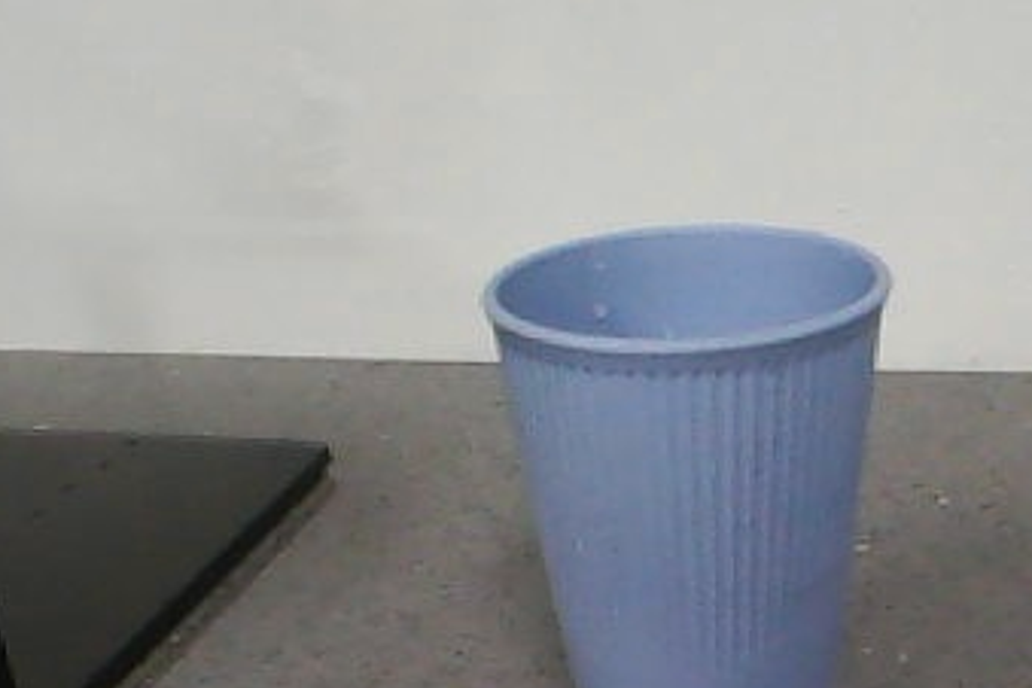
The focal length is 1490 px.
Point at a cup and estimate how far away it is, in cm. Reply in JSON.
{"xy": [686, 366], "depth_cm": 26.0}
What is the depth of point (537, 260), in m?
0.317
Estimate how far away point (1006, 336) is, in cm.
53.0
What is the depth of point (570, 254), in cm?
32.4
